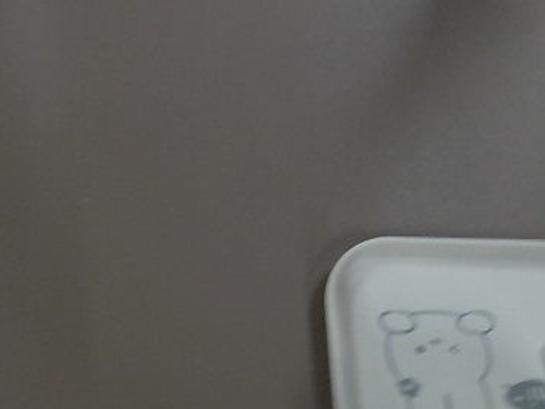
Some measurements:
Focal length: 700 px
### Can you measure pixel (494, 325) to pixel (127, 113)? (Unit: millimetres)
Approx. 219 millimetres

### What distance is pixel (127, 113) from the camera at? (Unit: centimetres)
Approx. 37.0 centimetres

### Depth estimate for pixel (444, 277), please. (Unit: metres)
Approx. 0.364 metres

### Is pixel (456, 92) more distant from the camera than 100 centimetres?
No

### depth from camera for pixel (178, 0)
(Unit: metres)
Approx. 0.403 metres

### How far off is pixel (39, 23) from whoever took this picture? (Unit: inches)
Approx. 15.0 inches

